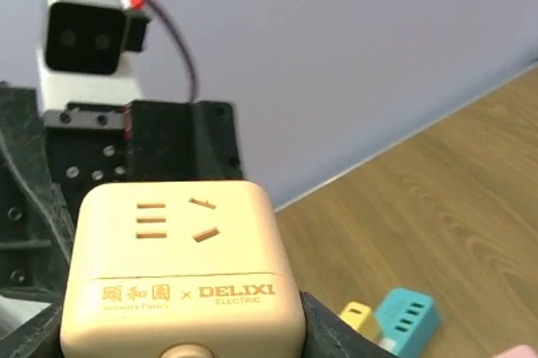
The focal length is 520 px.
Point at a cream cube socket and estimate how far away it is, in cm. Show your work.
Pixel: (184, 325)
Edge pixels: (61, 320), (303, 313)
Size in pixels = sqrt((303 - 61)**2 + (320 - 313)**2) = 242 px
Real size ~ 5.4 cm
Depth = focal length * real size / size in pixels = 520 * 5.4 / 242 = 11.6 cm
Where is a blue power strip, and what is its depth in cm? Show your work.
Pixel: (407, 313)
Edge pixels: (380, 304), (430, 338)
Size in pixels = sqrt((430 - 380)**2 + (338 - 304)**2) = 60 px
Real size ~ 5.7 cm
Depth = focal length * real size / size in pixels = 520 * 5.7 / 60 = 49.4 cm
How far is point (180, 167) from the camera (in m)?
0.289
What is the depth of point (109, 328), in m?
0.112
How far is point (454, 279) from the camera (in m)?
0.553
